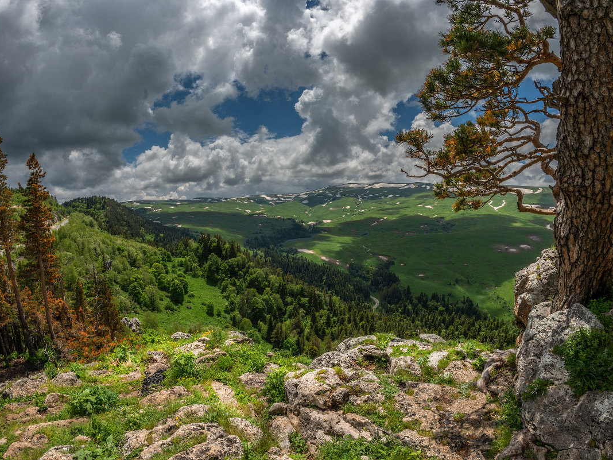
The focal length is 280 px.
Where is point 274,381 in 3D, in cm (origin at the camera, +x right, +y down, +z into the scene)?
(-140, 639, 1183)

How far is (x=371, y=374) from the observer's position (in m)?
12.7

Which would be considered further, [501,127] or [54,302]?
[54,302]

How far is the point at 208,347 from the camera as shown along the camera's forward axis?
1766 cm

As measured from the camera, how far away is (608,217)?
742cm

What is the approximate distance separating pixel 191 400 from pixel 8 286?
38.0 m

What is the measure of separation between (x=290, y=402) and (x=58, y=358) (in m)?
32.7

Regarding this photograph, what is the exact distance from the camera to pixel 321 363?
15347 mm

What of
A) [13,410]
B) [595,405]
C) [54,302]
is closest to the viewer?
[595,405]

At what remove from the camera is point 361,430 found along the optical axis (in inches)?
342

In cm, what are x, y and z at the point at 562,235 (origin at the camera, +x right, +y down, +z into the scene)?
(714, 14, 800)

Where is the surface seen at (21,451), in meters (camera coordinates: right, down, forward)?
(-8.30, 6.42, 7.94)

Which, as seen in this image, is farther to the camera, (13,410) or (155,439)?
(13,410)

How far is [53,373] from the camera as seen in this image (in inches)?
646

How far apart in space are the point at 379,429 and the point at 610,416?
541 cm

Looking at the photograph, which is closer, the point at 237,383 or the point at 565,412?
the point at 565,412

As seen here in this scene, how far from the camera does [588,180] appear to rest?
7168mm

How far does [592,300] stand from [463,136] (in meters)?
5.69

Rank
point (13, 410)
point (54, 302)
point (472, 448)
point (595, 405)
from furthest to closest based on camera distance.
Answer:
1. point (54, 302)
2. point (13, 410)
3. point (472, 448)
4. point (595, 405)

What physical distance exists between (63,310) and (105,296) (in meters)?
5.12

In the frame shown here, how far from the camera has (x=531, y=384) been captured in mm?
7650

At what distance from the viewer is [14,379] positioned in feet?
93.8

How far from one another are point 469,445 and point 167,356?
16757mm
